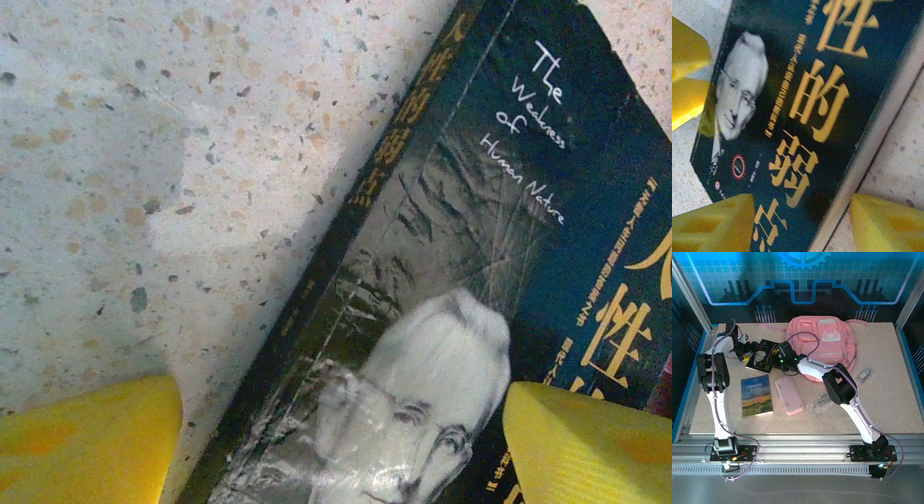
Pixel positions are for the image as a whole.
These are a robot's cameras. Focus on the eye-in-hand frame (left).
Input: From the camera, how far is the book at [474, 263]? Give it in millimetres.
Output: 110 mm
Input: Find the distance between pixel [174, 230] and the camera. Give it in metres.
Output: 0.086 m
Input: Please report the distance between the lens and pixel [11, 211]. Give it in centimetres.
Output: 7.2 cm
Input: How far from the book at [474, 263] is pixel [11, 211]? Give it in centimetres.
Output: 10.3 cm
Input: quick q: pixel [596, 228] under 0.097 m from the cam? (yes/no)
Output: no
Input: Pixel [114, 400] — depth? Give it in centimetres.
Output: 7.7 cm
